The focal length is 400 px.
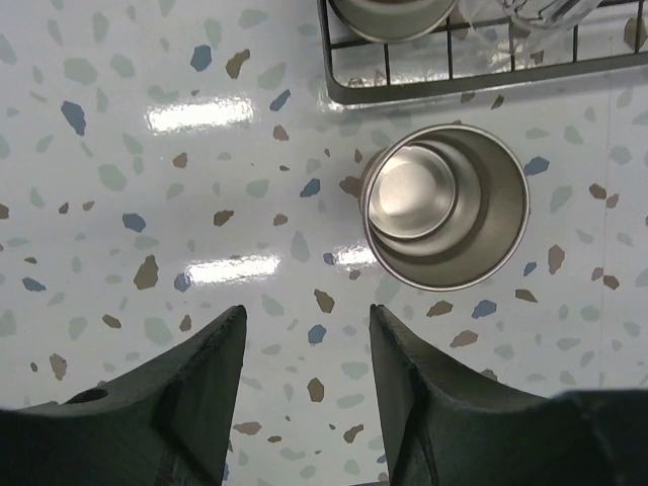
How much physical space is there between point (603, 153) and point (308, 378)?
25.5 centimetres

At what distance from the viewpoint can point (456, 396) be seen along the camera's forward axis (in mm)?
68

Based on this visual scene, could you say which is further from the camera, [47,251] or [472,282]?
[47,251]

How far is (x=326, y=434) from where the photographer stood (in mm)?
303

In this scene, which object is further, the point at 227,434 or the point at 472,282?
the point at 472,282

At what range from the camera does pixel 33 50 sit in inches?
9.34

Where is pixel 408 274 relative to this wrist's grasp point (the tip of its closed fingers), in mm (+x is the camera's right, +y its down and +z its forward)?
(47, -10, 47)

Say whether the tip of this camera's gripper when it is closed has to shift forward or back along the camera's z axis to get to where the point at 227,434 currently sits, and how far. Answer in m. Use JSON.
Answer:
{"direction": "back", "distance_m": 0.033}

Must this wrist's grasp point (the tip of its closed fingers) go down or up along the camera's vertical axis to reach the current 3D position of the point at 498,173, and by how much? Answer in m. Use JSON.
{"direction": "up", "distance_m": 0.060}

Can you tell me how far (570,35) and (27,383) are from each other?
0.440 meters

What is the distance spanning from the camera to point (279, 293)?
0.905 feet

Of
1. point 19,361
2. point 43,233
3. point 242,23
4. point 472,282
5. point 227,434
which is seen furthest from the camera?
point 19,361

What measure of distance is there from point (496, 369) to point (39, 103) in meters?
0.359

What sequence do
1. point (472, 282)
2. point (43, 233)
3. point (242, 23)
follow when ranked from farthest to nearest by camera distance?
1. point (43, 233)
2. point (242, 23)
3. point (472, 282)

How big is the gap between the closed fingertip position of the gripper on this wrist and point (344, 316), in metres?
0.136

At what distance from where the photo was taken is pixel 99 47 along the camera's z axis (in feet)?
0.779

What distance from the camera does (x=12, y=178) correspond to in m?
0.255

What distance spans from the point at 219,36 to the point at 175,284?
0.162m

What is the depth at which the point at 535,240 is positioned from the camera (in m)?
0.270

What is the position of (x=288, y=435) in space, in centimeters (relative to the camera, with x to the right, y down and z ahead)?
(-3.3, 14.6, 30.3)

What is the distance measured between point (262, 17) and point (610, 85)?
0.221 meters

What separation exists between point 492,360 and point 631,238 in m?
0.128

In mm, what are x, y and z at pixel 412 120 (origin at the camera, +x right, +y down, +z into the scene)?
(52, -80, 251)

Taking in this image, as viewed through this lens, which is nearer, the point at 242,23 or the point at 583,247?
the point at 242,23

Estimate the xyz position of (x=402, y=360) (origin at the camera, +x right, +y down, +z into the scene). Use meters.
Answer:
(0.017, 0.026, 0.091)

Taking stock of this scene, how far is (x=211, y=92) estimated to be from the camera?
24.5 cm

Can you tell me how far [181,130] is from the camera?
25.0 cm
